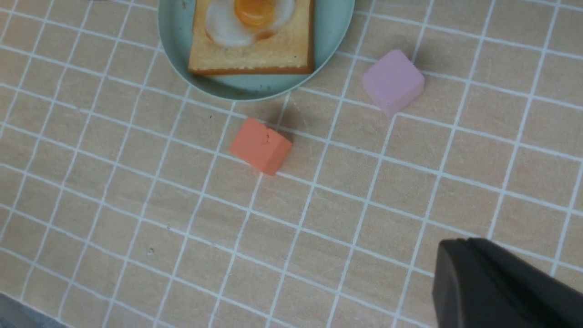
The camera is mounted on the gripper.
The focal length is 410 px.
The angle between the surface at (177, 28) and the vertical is 54°.
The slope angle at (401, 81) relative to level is 1°.
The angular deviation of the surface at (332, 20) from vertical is 75°.
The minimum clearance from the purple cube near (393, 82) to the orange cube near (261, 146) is 75 mm.
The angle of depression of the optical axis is 73°.
